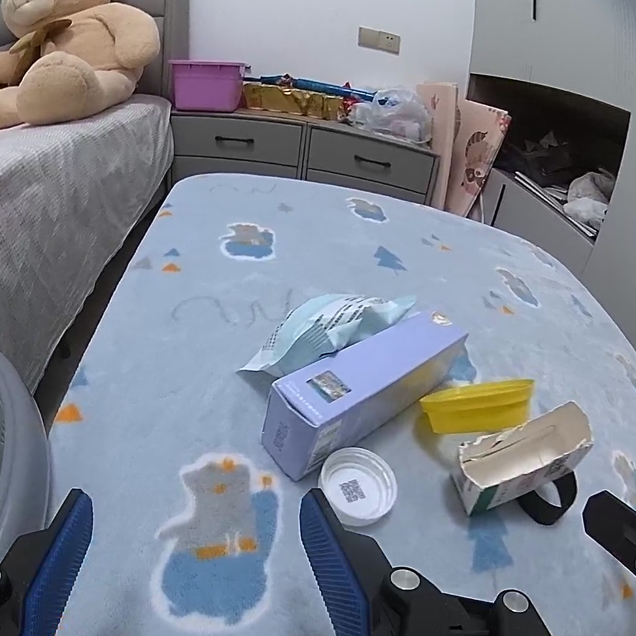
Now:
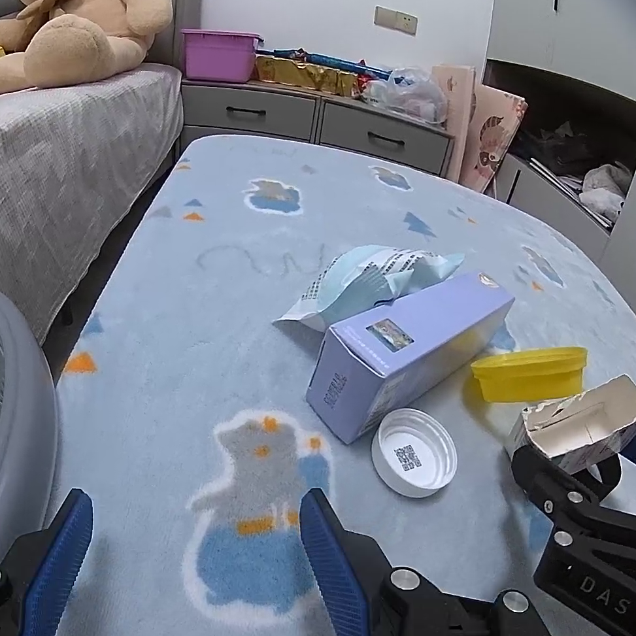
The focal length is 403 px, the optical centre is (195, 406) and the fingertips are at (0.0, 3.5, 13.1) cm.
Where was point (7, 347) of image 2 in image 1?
[4, 397]
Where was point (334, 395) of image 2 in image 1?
[281, 439]
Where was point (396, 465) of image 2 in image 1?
[339, 498]
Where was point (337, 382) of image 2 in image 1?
[282, 429]
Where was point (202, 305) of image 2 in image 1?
[174, 357]
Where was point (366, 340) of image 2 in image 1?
[304, 393]
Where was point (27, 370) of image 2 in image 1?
[23, 423]
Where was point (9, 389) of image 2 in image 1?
[9, 432]
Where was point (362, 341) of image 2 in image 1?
[301, 394]
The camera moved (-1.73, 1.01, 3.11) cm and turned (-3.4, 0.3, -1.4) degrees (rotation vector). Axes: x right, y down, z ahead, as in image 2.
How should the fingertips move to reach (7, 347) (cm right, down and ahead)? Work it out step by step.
Match in image 1: (4, 397)
Lens distortion: too large to triangulate
Depth: about 15.4 cm
Right of the camera: about -7.9 cm
Down from the camera: about -2.5 cm
Offset = (right, down, depth) - fingertips = (-7.9, -2.5, 15.4) - (0.0, 3.5, 13.1) = (-7.9, -6.0, 2.3) cm
Would closing now pinch that exact spot? no
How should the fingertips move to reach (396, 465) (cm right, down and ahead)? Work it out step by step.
Match in image 1: (339, 498)
Lens distortion: too large to triangulate
Depth: about 15.1 cm
Right of the camera: about 8.3 cm
Down from the camera: about 2.5 cm
Offset = (right, down, depth) - fingertips = (8.3, 2.5, 15.1) - (0.0, 3.5, 13.1) = (8.3, -1.0, 2.0) cm
Would closing now pinch that exact spot? no
